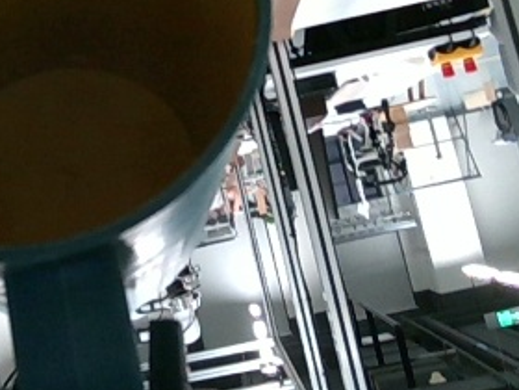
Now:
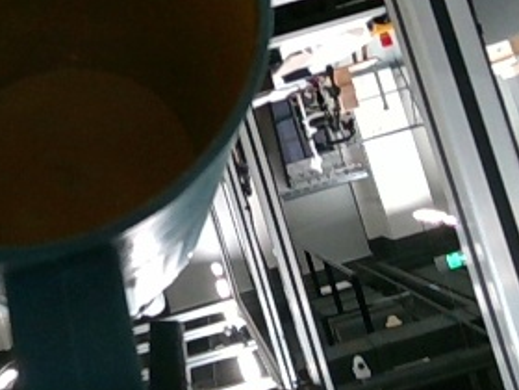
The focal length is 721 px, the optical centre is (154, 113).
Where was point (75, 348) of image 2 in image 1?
on the gripper
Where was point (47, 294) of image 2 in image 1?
on the gripper
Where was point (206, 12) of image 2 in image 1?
moved
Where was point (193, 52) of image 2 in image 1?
moved
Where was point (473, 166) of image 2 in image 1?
out of view
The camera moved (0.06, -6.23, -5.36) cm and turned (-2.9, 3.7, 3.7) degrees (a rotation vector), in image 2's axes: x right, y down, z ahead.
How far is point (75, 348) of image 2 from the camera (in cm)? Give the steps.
Same point in image 1: it moves with the camera, so can't triangulate
Depth by eye: about 9.7 cm
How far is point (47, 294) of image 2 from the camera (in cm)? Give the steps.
Same point in image 1: it moves with the camera, so can't triangulate
Depth by eye: about 9.7 cm
